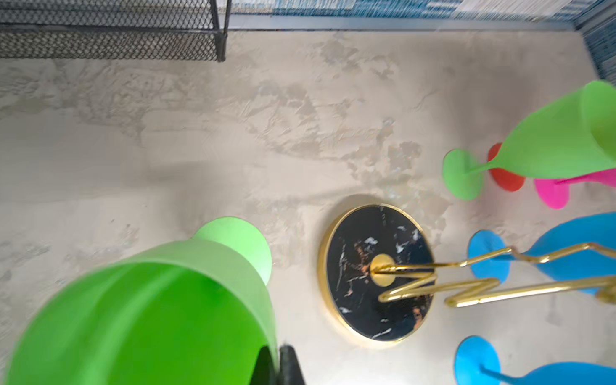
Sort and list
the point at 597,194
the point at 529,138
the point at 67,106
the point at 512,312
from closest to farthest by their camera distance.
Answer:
the point at 67,106, the point at 529,138, the point at 512,312, the point at 597,194

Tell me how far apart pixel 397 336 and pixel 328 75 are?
332 millimetres

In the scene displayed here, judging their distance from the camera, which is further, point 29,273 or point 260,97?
point 260,97

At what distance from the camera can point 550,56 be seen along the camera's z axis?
0.600 metres

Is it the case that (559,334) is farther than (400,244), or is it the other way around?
(559,334)

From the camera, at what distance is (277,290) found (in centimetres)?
32.3

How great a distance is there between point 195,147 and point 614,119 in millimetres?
455

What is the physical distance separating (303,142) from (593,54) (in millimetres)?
731

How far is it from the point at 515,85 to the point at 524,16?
0.175 metres

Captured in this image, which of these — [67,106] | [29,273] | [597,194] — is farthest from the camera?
[597,194]

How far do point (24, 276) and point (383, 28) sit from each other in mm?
563

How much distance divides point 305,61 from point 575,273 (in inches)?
15.16

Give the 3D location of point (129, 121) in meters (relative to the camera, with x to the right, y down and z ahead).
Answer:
(-0.206, -0.076, 0.308)

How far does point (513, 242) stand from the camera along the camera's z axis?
0.465m

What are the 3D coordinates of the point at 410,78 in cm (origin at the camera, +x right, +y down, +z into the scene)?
(15.7, -16.5, 46.7)

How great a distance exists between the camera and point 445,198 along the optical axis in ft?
1.436

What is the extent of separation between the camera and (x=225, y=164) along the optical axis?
1.099 ft

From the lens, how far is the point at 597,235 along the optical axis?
303 millimetres

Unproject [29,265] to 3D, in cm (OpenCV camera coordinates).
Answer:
(-27.2, 6.7, 24.6)

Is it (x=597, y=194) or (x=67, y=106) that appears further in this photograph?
(x=597, y=194)

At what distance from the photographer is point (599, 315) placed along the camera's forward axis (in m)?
0.493

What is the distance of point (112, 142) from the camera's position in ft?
0.972

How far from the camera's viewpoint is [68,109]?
288mm
